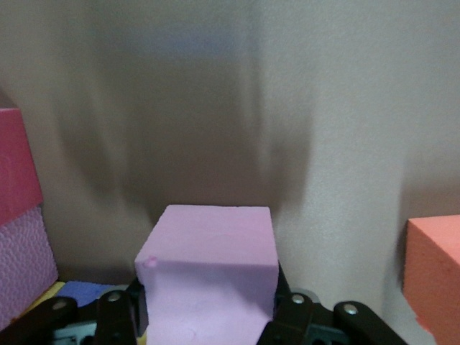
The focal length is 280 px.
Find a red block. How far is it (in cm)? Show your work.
Pixel: (16, 164)
Edges: (21, 117), (21, 215)
Size in pixels = 215 - 117 = 98 px
True size: about 5.8 cm
Distance = focal length * true size / size in pixels = 280 * 5.8 / 98 = 16.6 cm
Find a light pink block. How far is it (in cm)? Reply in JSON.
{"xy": [210, 276], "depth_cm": 11.5}
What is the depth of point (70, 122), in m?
0.163
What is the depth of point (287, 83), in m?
0.147
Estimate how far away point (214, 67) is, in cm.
14.7
